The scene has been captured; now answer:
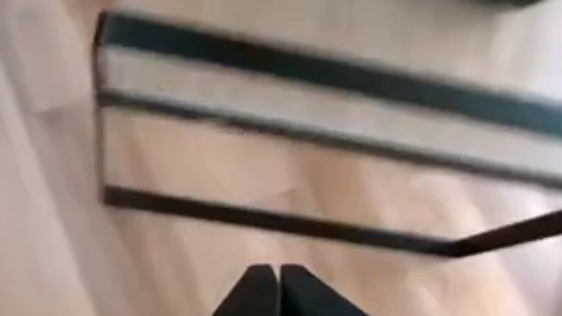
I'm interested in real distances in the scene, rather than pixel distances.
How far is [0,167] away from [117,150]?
6.1 centimetres

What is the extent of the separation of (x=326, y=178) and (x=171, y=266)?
102 millimetres

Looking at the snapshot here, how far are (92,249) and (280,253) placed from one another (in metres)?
0.100

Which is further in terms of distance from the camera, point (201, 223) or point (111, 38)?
point (201, 223)

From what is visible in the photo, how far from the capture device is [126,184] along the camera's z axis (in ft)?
1.060

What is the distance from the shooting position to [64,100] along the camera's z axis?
32.8 centimetres

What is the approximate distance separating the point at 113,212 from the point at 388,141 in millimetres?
174

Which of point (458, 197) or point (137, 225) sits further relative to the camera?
point (458, 197)

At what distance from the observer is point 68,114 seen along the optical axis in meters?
0.326

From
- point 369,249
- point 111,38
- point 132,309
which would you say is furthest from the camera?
point 369,249

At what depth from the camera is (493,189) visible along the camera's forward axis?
37.8 centimetres

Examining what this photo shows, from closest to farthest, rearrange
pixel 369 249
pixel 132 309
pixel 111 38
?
1. pixel 111 38
2. pixel 132 309
3. pixel 369 249

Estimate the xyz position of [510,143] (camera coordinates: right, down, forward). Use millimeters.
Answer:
(74, -5, 204)

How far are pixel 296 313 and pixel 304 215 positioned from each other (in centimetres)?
25.8

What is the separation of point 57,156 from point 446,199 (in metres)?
0.224

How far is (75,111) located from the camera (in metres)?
0.328

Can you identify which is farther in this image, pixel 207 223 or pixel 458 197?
pixel 458 197

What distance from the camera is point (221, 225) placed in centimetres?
32.9

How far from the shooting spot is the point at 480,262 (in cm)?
36.1

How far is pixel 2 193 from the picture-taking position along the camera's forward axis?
30.5cm

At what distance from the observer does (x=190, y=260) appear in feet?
1.047

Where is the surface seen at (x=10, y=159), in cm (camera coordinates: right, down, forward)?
(-14.3, 0.1, 31.1)

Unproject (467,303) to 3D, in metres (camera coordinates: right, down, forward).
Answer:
(0.105, 0.084, 0.351)
